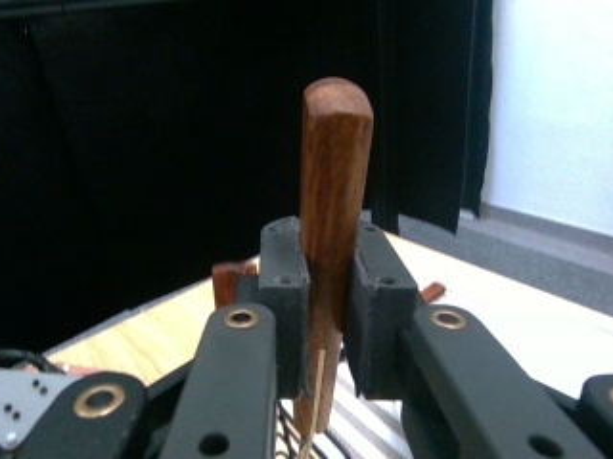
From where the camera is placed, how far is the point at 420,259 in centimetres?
58.4

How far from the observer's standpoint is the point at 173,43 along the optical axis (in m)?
1.140

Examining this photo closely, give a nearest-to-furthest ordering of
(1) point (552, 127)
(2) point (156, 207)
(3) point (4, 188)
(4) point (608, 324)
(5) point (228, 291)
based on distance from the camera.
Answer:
(5) point (228, 291) → (4) point (608, 324) → (3) point (4, 188) → (2) point (156, 207) → (1) point (552, 127)

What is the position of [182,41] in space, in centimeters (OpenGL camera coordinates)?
(-35.0, 53.4, -115.5)

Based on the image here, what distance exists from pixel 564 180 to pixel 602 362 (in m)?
1.490

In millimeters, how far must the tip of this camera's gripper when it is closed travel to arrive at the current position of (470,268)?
486

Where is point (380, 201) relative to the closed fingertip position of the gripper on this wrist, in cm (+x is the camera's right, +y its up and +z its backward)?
(29.3, 11.9, -159.2)

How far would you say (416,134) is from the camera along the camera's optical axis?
1.539m

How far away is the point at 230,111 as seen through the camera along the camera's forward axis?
4.268 feet

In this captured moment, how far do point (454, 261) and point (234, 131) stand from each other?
0.943 meters

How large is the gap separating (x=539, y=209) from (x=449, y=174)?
544 millimetres

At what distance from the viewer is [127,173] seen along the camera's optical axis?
1162 millimetres

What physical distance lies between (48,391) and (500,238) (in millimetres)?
1862

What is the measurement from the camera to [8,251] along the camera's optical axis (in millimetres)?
1035

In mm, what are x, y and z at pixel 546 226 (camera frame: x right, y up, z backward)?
(975, 12, -1744)

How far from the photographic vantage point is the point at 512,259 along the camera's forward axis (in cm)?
168.7

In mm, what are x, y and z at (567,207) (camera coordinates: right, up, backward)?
(1012, 86, -1667)

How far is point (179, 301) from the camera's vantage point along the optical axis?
55.8 cm

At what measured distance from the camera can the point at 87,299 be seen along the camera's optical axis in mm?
1191

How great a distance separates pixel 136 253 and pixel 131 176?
236 millimetres

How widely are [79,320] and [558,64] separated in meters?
1.819

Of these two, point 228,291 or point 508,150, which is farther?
point 508,150

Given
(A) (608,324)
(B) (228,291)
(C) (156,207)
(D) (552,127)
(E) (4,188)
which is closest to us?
(B) (228,291)

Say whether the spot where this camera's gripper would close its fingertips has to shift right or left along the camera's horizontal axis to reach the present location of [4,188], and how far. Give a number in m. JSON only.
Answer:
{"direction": "left", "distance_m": 0.756}

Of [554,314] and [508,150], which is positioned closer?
[554,314]

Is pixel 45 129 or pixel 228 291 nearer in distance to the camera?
pixel 228 291

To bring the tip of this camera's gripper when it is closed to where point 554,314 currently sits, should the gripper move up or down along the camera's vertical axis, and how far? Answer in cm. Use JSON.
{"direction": "down", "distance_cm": 8.4}
